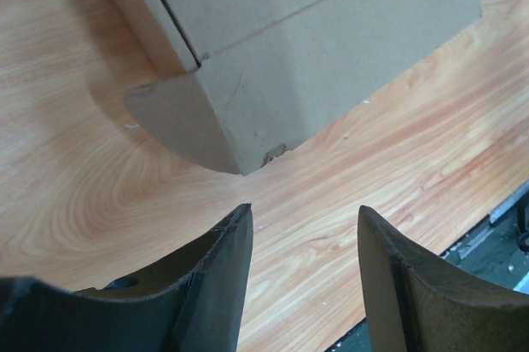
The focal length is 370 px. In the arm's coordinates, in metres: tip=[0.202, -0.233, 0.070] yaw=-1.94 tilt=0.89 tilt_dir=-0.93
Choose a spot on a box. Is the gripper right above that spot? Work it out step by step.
Box: pixel (298, 54)
Where the gripper would land: (239, 182)
Error right in the picture: about 0.002 m
Error up in the picture: about 0.062 m
Picture right, in the arm's axes = (cos(yaw), sin(yaw)) = (cos(-1.94), sin(-1.94)) = (-0.361, -0.933)
Picture up, in the arm's axes = (-sin(yaw), cos(yaw)) = (0.933, -0.361)
Move = error right * picture right + error up * picture up = 0.002 * (-0.361, -0.933) + 0.062 * (0.933, -0.361) = (0.057, -0.024) m
New position = tip + move = (0.202, -0.233) + (0.057, -0.024) = (0.259, -0.257) m
Distance to move = sqrt(0.057^2 + (-0.024)^2) = 0.062 m
Lined up (within 0.02 m)? 0.062 >= 0.02, so no
